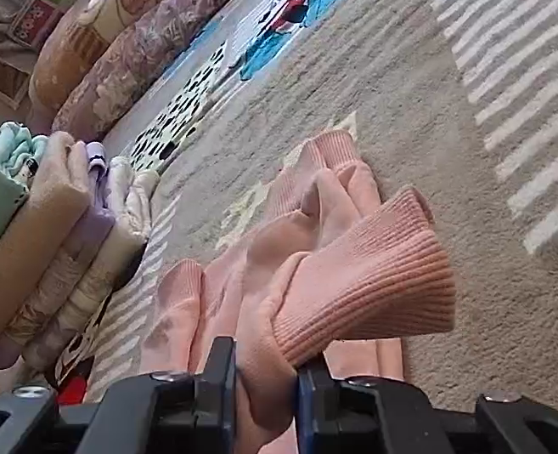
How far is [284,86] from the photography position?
22.70 inches

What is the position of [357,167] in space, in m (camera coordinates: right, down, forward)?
(0.043, -0.032, 0.345)

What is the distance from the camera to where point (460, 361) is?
0.218 meters

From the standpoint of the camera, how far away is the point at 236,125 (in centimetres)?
62.3

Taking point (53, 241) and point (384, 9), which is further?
point (53, 241)

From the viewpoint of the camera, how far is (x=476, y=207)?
262 millimetres

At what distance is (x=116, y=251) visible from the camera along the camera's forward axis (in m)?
0.622

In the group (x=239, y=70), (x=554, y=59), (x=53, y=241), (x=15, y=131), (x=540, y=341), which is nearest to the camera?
(x=540, y=341)

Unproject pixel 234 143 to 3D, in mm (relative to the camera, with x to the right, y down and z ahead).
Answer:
(-41, -78, 585)

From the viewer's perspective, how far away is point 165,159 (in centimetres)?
78.5

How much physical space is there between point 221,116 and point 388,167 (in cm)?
39.0

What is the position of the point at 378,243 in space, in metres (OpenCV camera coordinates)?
(0.021, 0.003, 0.131)

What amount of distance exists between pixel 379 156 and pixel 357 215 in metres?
0.071

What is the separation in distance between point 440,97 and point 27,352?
0.526 m

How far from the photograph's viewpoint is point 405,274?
121 millimetres

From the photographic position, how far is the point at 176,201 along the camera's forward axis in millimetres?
627

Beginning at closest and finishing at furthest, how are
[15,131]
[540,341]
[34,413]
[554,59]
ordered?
[34,413] → [540,341] → [554,59] → [15,131]

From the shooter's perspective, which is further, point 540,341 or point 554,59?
point 554,59

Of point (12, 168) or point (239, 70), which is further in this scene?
point (239, 70)

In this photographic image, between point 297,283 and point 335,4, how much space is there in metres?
0.543

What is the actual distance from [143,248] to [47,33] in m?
1.473

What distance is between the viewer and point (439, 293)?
0.122 m

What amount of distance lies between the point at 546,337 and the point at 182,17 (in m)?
1.270
